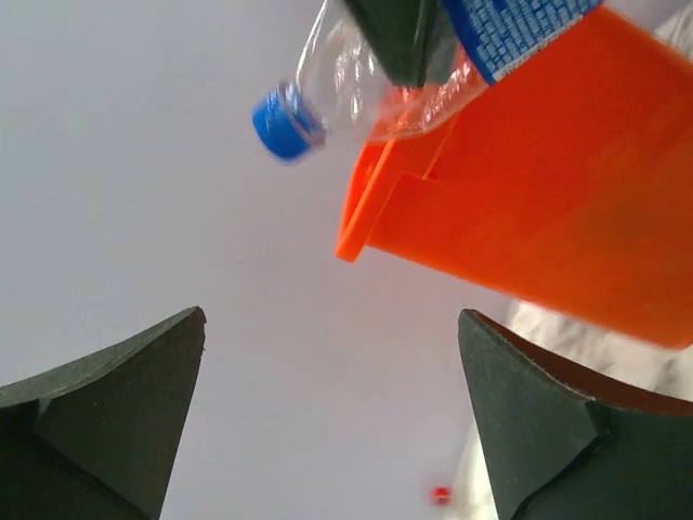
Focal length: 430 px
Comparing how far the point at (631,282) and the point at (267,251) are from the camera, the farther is the point at (267,251).
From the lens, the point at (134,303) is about 66.8 centimetres away.
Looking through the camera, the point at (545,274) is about 40.4 centimetres away.
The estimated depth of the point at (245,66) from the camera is 70.2 centimetres.
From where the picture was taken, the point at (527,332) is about 68.6 centimetres away.
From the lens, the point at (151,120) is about 65.8 centimetres away.
